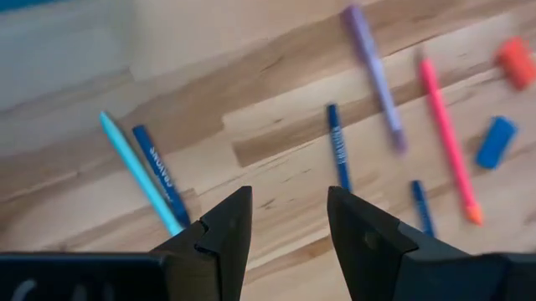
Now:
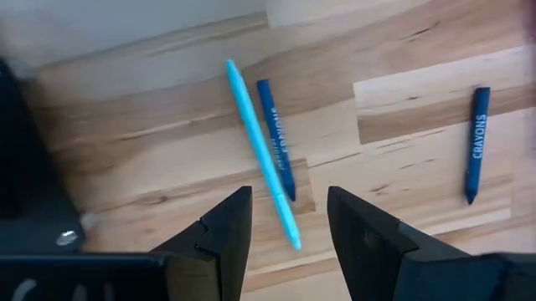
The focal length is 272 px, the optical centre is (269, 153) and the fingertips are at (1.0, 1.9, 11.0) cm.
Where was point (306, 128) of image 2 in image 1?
[188, 162]
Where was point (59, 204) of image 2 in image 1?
out of view
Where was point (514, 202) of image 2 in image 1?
[386, 194]
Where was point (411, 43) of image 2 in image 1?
[263, 76]
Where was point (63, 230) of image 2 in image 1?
out of view
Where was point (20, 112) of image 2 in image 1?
out of view
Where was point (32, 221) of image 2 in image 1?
out of view
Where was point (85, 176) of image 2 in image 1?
out of view
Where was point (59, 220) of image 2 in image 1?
out of view
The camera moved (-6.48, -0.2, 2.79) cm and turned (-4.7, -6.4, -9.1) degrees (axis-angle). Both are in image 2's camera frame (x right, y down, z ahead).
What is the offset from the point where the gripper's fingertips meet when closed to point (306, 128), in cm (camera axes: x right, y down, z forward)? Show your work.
Same point in image 1: (188, 162)
Lens distortion: small
Corrected for the turn = (188, 162) rotated by (4.7, 6.4, 9.1) degrees = (221, 130)
Shift in x = 221 − 306 = -85 px
Pixels from centre = 221 − 269 = -48 px
Depth = (focal length × move right − pixels from centre × move ahead) ÷ shift = (272 × (-6.48) − (-48) × 2.79) ÷ (-85) = (-1762.56 − (-133.92)) ÷ (-85) = -1628.64 ÷ (-85) = 19.2 cm
Right of the camera = (x − centre x) × depth ÷ focal length = (306 − 269) × 19.2 ÷ 272 = 2.6 cm
Down from the camera = (y − centre y) × depth ÷ focal length = (128 − 153) × 19.2 ÷ 272 = -1.8 cm
From the fingertips = (right, down, depth) − fingertips = (2.6, -1.8, 19.2) − (1.0, 1.9, 11.0) = (1.6, -3.7, 8.2) cm
Between the fingers? no
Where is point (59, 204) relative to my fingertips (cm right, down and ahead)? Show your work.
Same point in image 1: out of view, so can't triangulate
Depth by eye ≈ 18.1 cm
Right of the camera ≈ -14.2 cm
Down from the camera ≈ 3.5 cm
From the fingertips = (right, down, depth) − fingertips = (-14.2, 3.5, 18.1) − (1.0, 1.9, 11.0) = (-15.2, 1.6, 7.1) cm
Between the fingers? no
